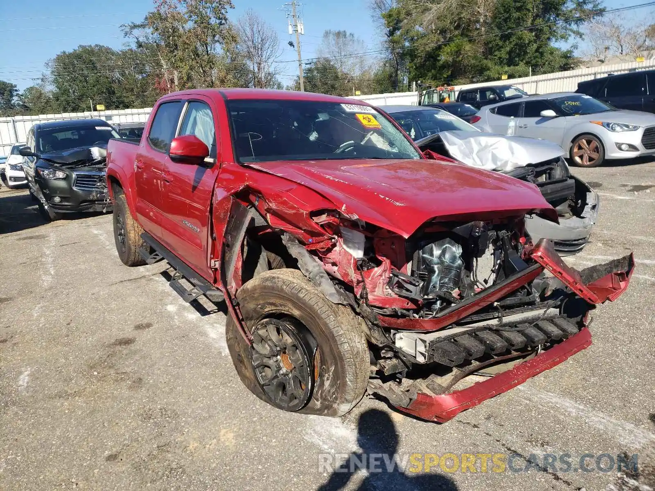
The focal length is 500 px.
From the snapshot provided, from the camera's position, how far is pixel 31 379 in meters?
3.65

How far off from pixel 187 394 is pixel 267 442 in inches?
31.7

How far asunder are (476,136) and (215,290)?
3.95 m

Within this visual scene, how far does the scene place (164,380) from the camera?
140 inches

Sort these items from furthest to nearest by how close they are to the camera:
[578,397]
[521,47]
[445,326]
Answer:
[521,47] > [578,397] > [445,326]

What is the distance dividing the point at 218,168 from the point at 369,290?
4.72 feet

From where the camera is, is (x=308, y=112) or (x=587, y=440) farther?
(x=308, y=112)

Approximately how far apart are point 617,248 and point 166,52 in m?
23.3

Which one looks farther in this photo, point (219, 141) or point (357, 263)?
point (219, 141)

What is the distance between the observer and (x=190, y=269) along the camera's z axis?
409 cm

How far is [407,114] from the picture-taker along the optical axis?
8.59 meters

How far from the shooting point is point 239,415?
10.1 ft

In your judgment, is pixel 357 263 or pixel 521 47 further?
pixel 521 47

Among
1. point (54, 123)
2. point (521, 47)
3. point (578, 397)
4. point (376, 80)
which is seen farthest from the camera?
point (376, 80)

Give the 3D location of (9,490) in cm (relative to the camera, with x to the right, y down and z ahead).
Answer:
(-162, 125, 255)

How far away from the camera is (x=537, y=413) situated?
300 cm

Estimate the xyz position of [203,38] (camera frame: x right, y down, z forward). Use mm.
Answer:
(-5742, -9583, 23156)

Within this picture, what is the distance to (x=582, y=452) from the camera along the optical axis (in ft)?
8.67

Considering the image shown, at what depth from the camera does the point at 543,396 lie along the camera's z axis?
3.18m

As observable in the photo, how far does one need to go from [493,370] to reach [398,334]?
0.90 meters

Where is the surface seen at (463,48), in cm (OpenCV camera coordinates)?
(1036, -1503, 3812)

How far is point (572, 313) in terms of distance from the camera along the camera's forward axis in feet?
10.5

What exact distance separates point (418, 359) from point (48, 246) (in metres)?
7.09
